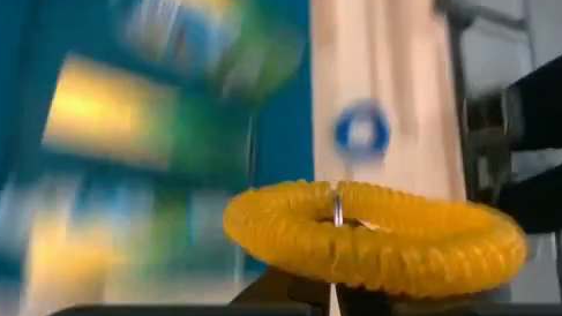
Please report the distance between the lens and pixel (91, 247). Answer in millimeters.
171 mm
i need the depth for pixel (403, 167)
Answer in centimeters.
34.5 cm
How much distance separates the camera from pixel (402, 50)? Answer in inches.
14.8 in
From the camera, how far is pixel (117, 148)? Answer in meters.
0.185 m
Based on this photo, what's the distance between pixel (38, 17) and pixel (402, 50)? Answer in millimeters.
309 mm
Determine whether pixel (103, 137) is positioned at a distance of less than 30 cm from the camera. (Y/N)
Y
